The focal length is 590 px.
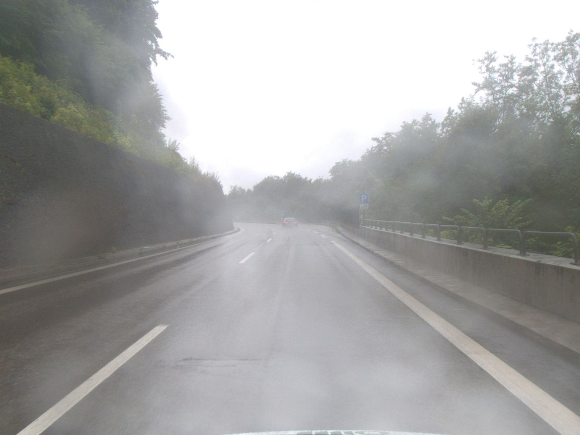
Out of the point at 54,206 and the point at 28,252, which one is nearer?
the point at 28,252

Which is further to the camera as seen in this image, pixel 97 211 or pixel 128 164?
pixel 128 164

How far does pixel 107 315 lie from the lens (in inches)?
367

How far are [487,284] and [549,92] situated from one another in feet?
145

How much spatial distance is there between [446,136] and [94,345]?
77.8 ft

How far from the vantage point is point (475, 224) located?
23.4 m

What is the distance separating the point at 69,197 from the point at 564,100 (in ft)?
173

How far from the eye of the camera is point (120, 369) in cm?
606

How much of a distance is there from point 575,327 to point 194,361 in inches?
187

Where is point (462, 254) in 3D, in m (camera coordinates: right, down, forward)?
(3.88, 0.79, 13.03)

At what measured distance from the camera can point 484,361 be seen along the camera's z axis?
629 cm

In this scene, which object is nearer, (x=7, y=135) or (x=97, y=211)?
(x=7, y=135)

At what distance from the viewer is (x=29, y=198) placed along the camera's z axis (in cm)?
1768

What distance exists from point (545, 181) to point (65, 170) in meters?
21.4

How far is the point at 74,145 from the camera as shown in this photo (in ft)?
76.2

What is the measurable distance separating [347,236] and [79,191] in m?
20.3

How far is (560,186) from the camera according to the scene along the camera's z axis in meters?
25.8

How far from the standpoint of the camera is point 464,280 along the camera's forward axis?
499 inches

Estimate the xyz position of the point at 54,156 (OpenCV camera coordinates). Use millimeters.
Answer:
(-8158, -2009, 20669)

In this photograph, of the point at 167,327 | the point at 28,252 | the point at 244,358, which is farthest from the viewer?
the point at 28,252

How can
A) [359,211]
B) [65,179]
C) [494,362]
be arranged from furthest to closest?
[359,211]
[65,179]
[494,362]

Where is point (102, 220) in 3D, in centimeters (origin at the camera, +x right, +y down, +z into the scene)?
(-737, 11, 2328)

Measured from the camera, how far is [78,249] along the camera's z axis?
20.4m
